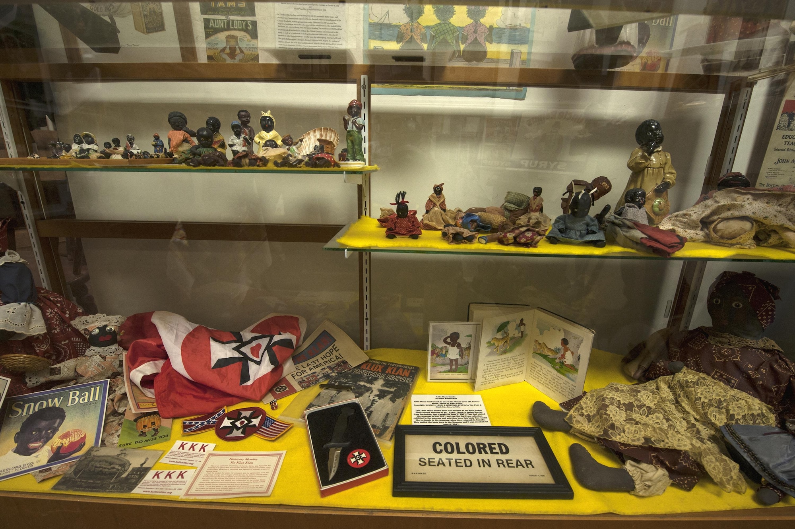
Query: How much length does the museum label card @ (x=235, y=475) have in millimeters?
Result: 148 millimetres
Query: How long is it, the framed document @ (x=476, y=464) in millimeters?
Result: 268 millimetres
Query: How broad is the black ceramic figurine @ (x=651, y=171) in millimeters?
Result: 80 millimetres
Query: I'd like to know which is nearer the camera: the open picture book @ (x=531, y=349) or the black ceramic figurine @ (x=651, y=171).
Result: the black ceramic figurine
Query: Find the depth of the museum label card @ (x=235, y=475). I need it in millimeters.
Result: 652 millimetres
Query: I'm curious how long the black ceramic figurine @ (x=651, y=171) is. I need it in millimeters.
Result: 188 millimetres
